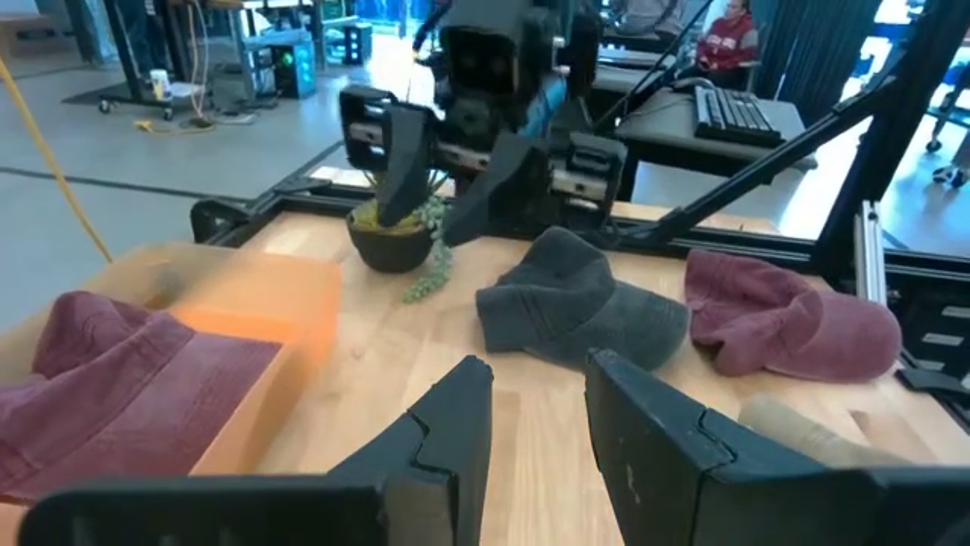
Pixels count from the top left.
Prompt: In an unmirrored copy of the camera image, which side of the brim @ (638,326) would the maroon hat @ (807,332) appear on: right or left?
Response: Right

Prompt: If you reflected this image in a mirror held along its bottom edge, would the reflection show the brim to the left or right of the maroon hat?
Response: Left

